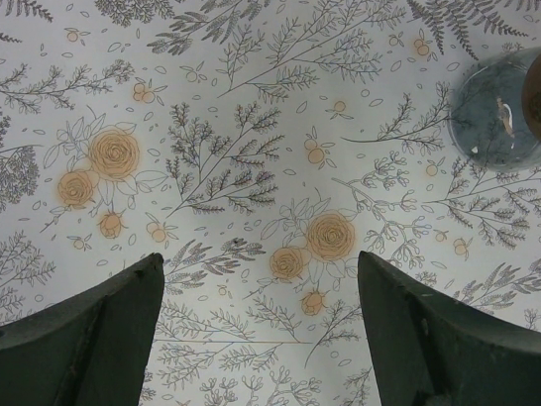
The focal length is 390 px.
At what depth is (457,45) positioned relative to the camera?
0.306 meters

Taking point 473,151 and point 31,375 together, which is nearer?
point 31,375

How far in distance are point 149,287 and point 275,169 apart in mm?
192

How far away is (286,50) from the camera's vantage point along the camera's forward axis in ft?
0.986

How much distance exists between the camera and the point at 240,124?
0.303 metres

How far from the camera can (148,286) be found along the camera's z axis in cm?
12.6

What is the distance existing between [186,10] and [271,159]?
0.427ft

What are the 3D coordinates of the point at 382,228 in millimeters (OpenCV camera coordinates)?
(90, 20, 313)

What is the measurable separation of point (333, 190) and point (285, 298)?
3.74 inches

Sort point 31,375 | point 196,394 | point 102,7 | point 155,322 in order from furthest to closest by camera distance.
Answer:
point 196,394 > point 102,7 > point 155,322 > point 31,375

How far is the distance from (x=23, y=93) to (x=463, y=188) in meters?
0.353

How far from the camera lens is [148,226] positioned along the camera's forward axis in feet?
1.000

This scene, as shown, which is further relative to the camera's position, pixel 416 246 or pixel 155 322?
pixel 416 246

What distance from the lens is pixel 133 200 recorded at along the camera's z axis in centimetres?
30.3

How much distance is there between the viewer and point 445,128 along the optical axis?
1.018 ft

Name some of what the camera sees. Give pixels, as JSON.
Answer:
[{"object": "carafe", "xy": [497, 123]}]

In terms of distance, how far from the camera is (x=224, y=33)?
29.8 centimetres

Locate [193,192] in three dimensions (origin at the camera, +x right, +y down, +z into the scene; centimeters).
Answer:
(-6.0, -0.8, 30.5)
